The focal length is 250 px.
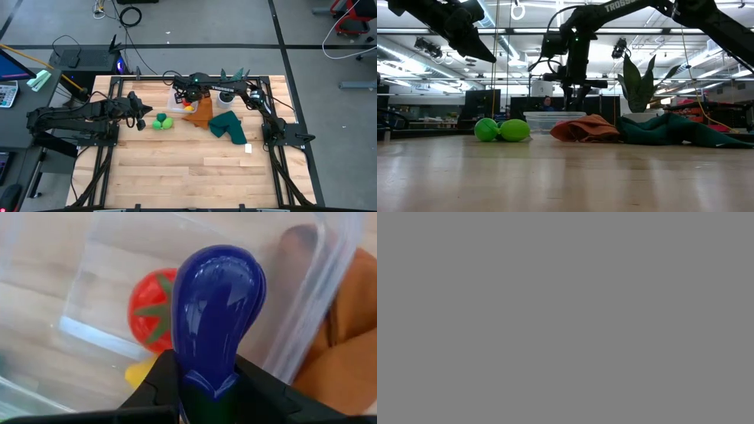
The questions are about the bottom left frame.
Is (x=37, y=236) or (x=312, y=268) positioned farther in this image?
(x=37, y=236)

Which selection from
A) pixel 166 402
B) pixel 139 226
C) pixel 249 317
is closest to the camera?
pixel 166 402

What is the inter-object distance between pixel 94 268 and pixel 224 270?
13.0cm

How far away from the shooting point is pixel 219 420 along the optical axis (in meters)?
0.085

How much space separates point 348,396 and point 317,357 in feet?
0.079

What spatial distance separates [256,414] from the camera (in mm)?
70

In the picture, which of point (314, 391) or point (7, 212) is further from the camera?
point (7, 212)

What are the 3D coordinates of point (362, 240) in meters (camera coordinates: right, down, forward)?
(0.120, -0.053, 0.174)

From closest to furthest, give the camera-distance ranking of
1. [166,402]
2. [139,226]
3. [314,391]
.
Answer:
[166,402] → [314,391] → [139,226]

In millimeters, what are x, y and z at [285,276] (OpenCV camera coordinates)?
(62, -26, 160)

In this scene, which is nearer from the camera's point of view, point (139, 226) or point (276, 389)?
point (276, 389)

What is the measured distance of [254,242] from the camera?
177 millimetres

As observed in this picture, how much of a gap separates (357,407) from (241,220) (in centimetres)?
13.4

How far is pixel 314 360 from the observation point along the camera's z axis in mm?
138

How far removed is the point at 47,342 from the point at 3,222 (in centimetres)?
9.6

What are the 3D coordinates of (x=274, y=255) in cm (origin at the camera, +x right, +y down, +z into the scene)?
(6.1, -4.4, 17.7)

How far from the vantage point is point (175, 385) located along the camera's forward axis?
0.240 ft

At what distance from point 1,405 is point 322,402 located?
0.548ft

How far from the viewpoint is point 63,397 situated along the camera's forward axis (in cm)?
19.8

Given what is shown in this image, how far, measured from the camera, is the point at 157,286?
141 mm

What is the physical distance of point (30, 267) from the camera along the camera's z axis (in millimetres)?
186

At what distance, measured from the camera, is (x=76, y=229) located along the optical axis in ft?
0.595

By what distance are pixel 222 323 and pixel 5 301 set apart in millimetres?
188
